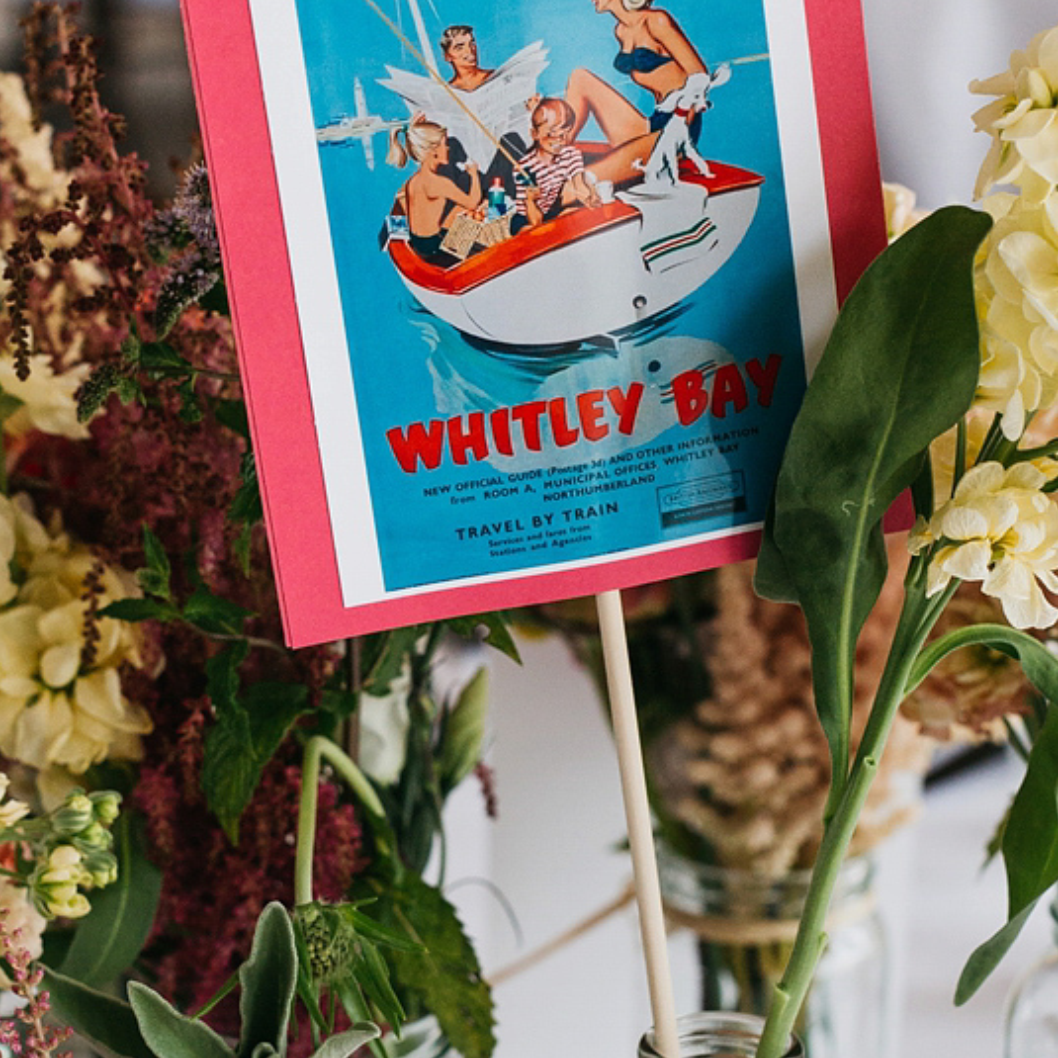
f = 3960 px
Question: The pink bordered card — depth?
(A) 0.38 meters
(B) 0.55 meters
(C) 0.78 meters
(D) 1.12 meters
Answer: (C) 0.78 meters

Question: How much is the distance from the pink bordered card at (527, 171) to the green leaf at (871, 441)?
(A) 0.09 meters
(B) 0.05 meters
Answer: (A) 0.09 meters

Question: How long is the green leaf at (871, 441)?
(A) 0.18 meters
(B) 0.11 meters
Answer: (B) 0.11 meters

